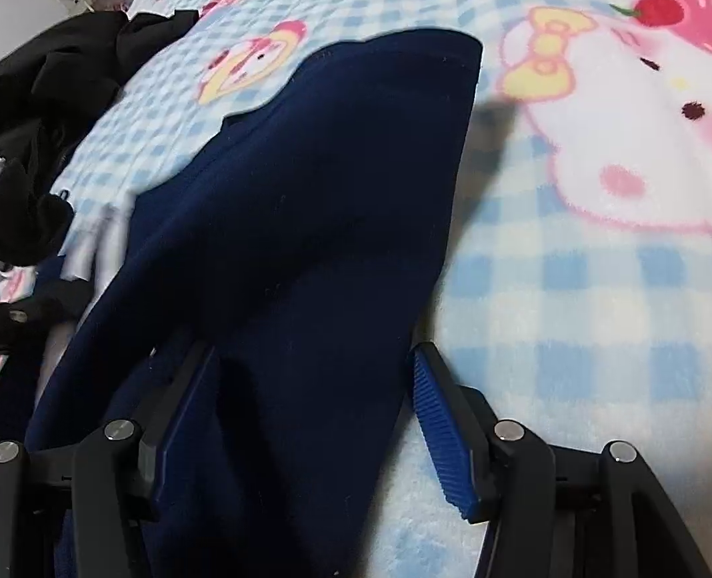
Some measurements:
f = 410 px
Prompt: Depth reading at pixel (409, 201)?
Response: 12.8cm.

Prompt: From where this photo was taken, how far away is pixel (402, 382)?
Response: 11.1cm.

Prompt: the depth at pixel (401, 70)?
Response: 12.7cm.

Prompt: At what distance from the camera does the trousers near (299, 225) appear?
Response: 12.3cm.

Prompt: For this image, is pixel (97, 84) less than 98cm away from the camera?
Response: Yes.

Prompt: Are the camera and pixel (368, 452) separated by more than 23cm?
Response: No.

